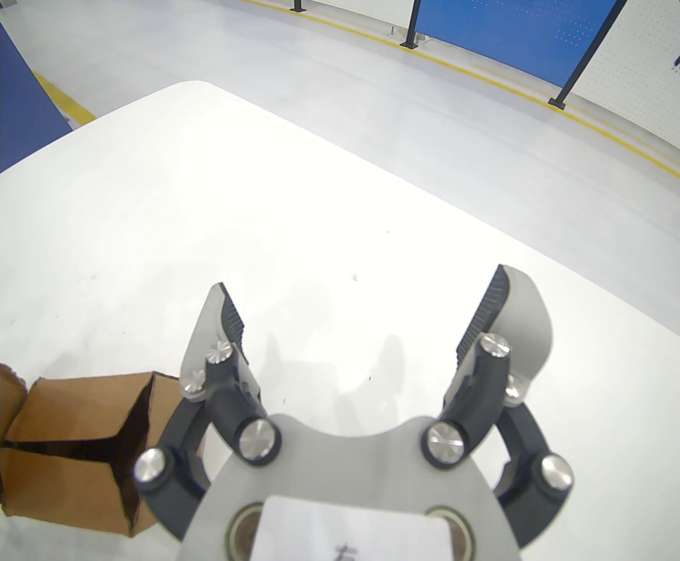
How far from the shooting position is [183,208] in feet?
1.03

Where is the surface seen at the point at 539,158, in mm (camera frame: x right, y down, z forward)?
(1256, -700, 1647)

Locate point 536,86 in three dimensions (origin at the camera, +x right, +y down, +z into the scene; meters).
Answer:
(1.673, -1.584, 2.191)

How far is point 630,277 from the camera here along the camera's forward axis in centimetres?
119.6

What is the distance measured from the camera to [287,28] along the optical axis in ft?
8.17

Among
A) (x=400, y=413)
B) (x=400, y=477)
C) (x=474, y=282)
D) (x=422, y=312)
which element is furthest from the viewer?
(x=474, y=282)

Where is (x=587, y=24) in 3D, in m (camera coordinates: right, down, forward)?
(1.737, -1.749, 1.666)

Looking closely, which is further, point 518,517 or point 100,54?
point 100,54

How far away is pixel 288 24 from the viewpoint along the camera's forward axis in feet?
8.42

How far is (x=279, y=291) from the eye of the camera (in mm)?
271

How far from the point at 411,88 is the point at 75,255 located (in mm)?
2355

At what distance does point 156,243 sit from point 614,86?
3042 mm

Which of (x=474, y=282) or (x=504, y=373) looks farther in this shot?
(x=474, y=282)

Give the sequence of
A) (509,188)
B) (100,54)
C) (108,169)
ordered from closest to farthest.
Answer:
(108,169) → (509,188) → (100,54)

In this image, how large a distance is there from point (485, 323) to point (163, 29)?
149.19 inches

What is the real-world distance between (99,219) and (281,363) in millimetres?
294

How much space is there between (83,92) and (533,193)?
3180 mm

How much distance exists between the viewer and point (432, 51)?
2.49 meters

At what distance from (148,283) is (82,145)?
0.31 metres

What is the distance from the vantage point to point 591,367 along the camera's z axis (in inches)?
10.32

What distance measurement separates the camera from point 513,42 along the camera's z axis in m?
2.04

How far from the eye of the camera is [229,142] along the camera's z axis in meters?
0.40
